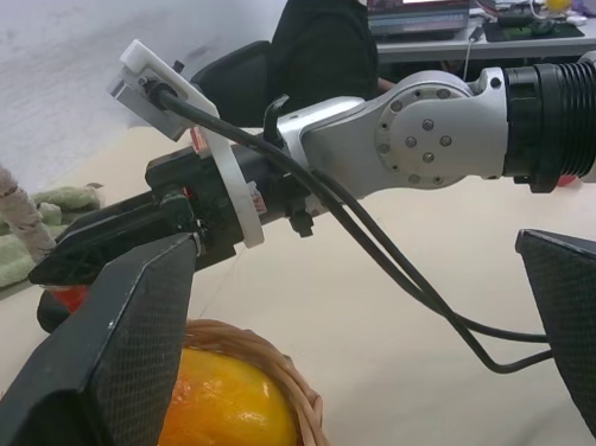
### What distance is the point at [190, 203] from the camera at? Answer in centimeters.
23.3cm

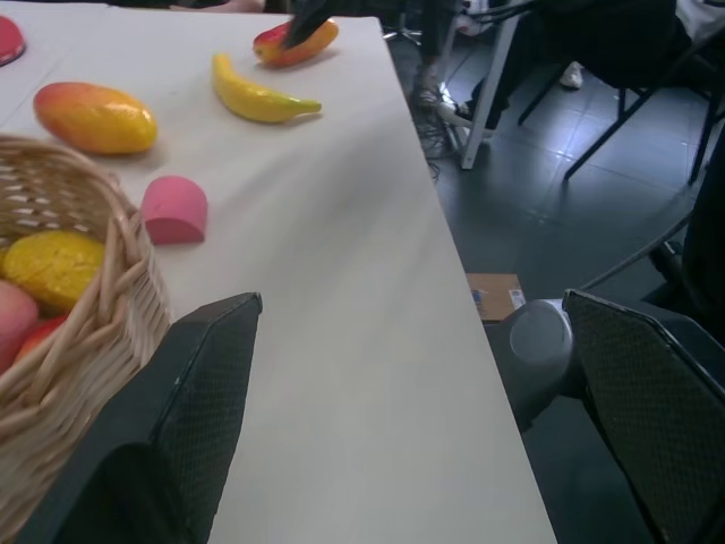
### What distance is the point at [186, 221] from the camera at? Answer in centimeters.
30.8cm

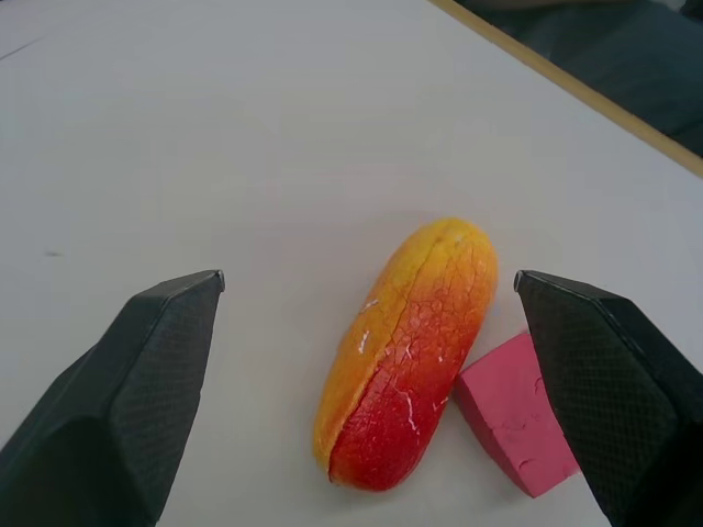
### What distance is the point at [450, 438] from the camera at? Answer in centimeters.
17.7cm

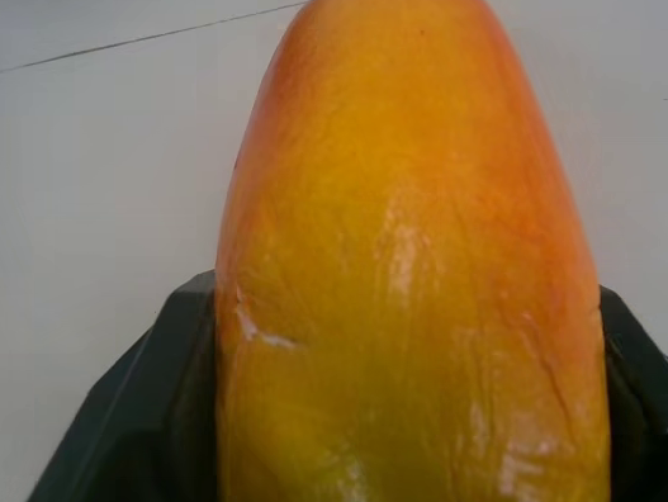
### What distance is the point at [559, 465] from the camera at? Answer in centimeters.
5.3cm

